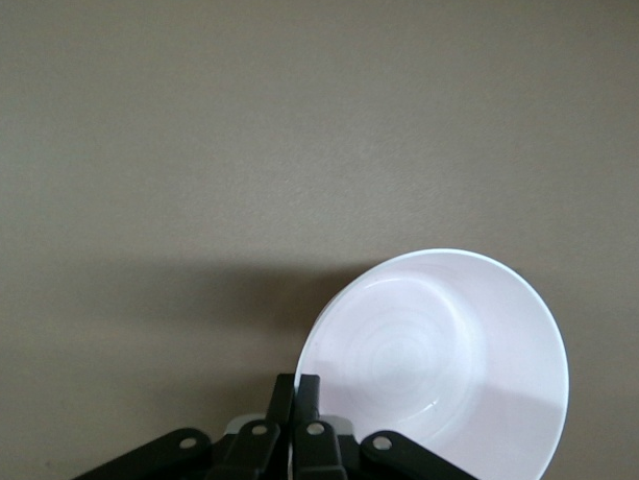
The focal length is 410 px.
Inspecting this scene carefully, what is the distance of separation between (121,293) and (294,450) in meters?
0.144

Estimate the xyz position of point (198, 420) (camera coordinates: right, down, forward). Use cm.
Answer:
(-6.4, 9.5, 21.2)

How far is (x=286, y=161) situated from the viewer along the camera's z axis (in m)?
0.211

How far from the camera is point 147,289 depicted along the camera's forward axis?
0.690 feet

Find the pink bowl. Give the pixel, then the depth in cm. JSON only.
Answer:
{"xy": [444, 367], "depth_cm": 20.1}

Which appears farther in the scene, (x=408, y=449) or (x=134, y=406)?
(x=134, y=406)

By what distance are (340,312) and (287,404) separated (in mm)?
68

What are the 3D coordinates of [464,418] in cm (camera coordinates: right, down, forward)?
(7.0, 8.6, 19.2)

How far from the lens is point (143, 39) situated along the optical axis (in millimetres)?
209

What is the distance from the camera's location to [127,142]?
0.209 metres

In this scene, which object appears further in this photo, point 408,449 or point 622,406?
point 622,406

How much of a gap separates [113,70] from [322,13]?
11.2 centimetres

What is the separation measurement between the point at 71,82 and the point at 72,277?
100 mm

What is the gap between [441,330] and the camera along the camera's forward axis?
20.0 cm

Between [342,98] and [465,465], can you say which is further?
[342,98]

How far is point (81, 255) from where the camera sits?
0.210 m

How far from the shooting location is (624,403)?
0.703ft

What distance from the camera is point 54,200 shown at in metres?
0.209
